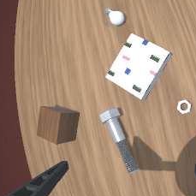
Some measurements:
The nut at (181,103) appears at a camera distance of 25.5 centimetres.
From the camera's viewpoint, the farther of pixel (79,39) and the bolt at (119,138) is pixel (79,39).
